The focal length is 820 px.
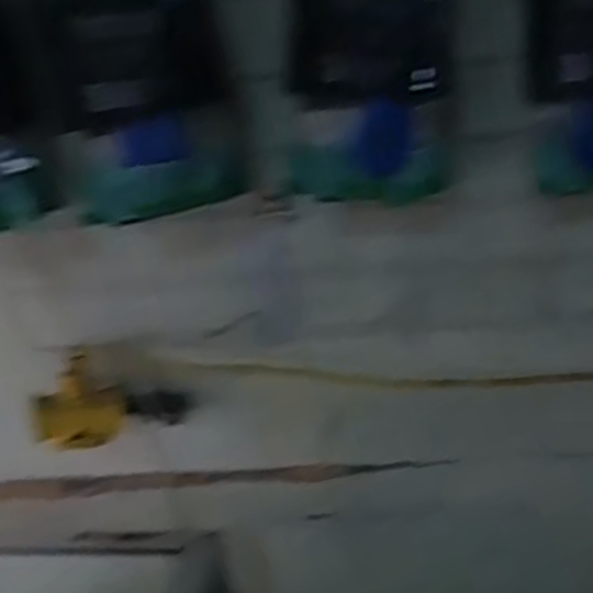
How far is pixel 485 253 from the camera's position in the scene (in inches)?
27.96

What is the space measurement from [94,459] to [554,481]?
1.672 ft

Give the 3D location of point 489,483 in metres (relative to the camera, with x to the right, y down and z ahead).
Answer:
(0.219, 0.212, 0.897)

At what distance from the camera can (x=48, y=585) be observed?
100.0 centimetres

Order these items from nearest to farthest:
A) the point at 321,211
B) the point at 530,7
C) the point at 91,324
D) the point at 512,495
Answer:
the point at 530,7, the point at 321,211, the point at 91,324, the point at 512,495

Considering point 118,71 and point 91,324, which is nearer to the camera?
point 118,71

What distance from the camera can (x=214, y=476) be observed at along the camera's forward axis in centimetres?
91.7

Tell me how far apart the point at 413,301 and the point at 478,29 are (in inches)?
9.28

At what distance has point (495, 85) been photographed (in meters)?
0.636

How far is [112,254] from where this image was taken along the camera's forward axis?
0.778 meters

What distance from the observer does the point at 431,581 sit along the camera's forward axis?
948 mm

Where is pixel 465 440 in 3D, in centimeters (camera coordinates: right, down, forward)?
(18.6, 15.9, 87.9)

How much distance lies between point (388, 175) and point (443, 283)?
0.473 feet

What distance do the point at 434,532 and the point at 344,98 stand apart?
54.1 centimetres

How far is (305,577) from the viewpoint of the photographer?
3.164ft

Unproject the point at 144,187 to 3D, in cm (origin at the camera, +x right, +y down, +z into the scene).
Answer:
(-11.1, -7.8, 64.2)

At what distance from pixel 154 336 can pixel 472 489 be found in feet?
1.285

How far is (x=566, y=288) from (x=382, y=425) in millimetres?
242

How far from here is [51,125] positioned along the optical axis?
680 mm

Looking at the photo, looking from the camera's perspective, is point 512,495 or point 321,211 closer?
point 321,211

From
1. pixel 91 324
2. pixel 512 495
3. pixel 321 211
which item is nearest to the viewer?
pixel 321 211

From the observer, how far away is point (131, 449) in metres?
0.898

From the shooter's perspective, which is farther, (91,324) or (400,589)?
(400,589)
